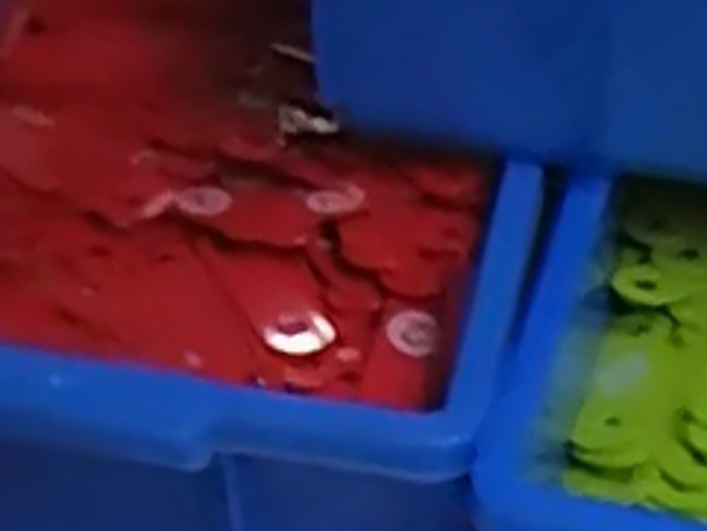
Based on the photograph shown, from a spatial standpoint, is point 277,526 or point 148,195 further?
point 148,195

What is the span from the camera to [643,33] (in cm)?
49.8

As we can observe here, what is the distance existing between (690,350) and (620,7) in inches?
5.06

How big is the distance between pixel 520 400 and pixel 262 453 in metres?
0.079

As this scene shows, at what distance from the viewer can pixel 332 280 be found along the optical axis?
541 mm

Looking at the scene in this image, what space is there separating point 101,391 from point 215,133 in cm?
14.4

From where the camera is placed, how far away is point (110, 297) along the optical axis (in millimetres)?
561

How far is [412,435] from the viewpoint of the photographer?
1.498 feet

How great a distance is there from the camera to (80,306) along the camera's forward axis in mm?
559

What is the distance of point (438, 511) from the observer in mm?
481

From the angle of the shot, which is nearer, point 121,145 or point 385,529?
point 385,529

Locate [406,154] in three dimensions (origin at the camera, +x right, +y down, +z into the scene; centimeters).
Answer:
(1.8, -3.8, 56.9)

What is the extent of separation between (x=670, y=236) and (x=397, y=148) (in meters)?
0.105

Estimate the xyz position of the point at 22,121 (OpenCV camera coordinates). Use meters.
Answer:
(-0.118, -0.051, 0.590)

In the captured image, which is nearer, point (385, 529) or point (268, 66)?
point (385, 529)

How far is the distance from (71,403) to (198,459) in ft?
0.127

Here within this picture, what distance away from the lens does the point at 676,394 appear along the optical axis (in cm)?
54.4

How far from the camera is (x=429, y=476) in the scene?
46.4cm

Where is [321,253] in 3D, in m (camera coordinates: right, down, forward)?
(-0.011, -0.004, 0.552)

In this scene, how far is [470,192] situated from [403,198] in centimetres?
2.3

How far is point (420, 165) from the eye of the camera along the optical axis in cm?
56.6
